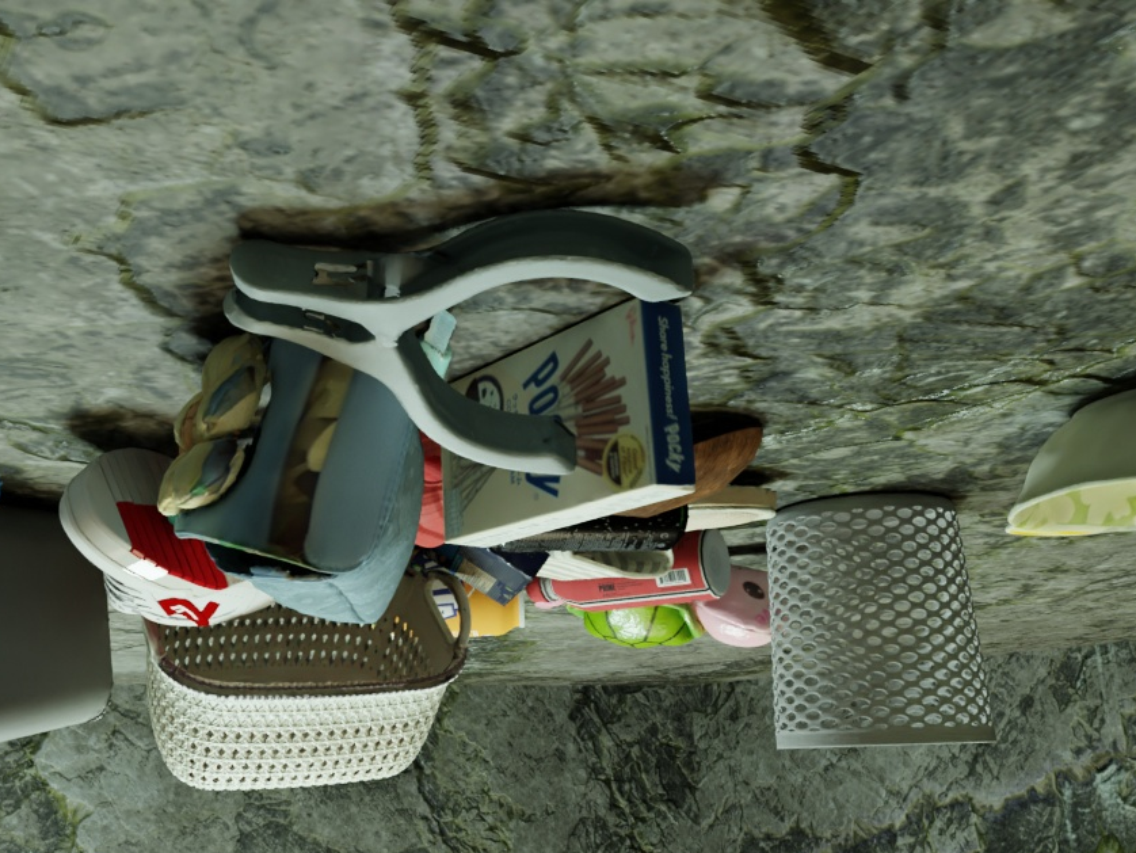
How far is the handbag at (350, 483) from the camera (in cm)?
57.7
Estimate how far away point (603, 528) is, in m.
0.79
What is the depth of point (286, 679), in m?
0.89
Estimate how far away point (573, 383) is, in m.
0.55
